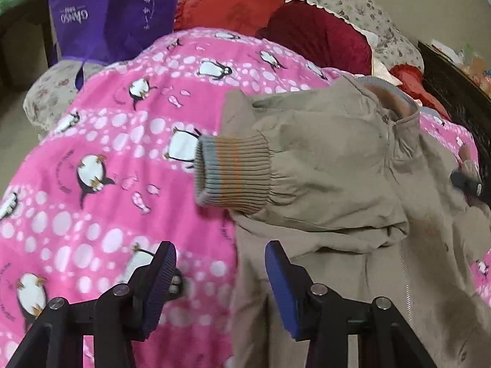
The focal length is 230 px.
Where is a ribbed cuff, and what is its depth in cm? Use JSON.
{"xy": [232, 167], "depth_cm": 16.7}
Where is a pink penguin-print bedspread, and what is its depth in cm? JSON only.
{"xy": [87, 211], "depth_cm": 18.6}
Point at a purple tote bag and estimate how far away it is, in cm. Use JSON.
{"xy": [138, 4], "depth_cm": 37.0}
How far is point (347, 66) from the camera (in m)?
0.583
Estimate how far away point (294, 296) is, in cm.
7.6
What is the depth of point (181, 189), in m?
0.214
